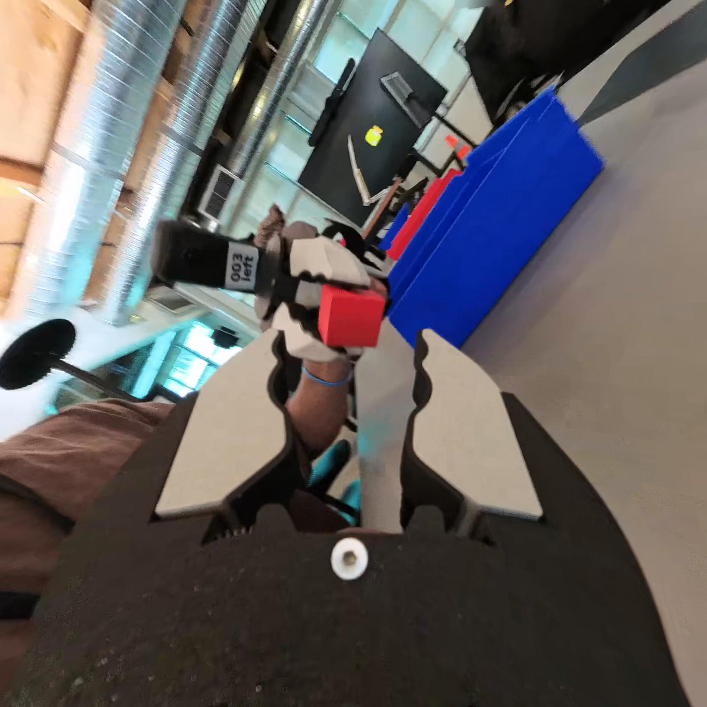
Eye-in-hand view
distance from camera to the blue bin at [497, 245]:
0.34 m.
the spot at [376, 7] camera distance:
4.02 m.
the spot at [147, 2] compared to the spot at [138, 236], nearer:
The spot at [147, 2].
the spot at [184, 190] camera distance:
3.22 m.
depth excess of the spot at [214, 146] over the spot at [636, 234]:
3.84 m.
the spot at [31, 5] camera range:
1.90 m.
